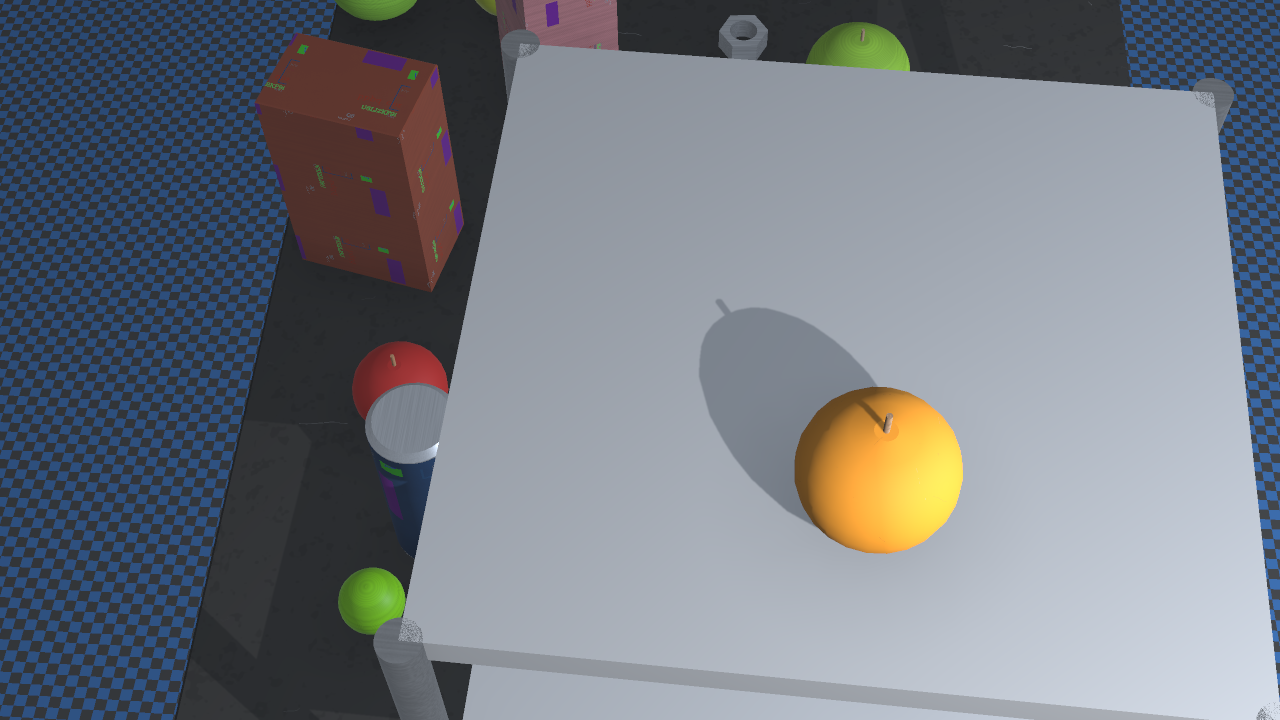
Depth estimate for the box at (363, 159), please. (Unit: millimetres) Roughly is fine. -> 1027 mm
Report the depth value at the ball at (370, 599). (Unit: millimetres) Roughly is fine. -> 964 mm
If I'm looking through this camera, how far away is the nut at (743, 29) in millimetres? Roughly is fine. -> 1255 mm
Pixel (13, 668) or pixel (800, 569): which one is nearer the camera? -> Pixel (800, 569)
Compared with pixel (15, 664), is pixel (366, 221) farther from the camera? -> No
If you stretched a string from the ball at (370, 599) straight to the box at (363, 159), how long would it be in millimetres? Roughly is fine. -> 274 mm
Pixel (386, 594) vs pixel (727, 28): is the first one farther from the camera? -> No
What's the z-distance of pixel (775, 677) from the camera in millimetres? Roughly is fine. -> 594 mm
